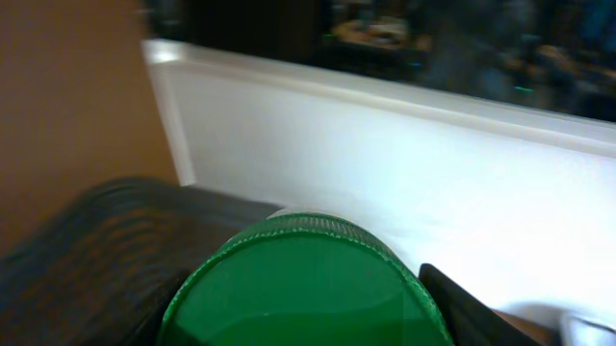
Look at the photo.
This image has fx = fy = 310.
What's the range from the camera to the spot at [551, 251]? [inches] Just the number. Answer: 20.5
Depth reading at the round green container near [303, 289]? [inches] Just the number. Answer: 2.9
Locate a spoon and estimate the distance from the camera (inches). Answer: Spoon not found
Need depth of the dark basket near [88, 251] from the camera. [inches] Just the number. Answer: 14.8
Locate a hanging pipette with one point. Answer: Hanging pipette not found
